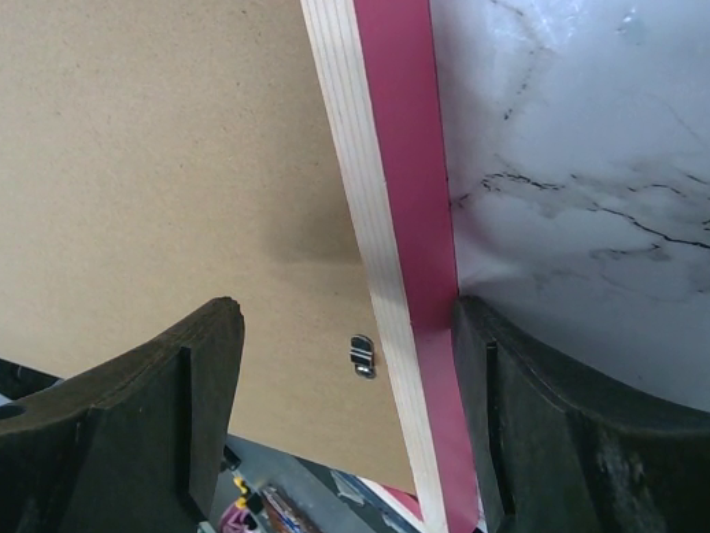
If the small metal clip at (361, 345) were picked up and set down at the brown board at (136, 165), which way would it have moved across the image: left or right?
left
The small metal clip at (361, 345) doesn't move. Which direction in the frame, up or down, does the brown board at (136, 165) have to travel to reach it?
down
Is advancing the gripper 100 mm too little to take its fingertips up to the brown board at (136, 165)? (yes/no)
no
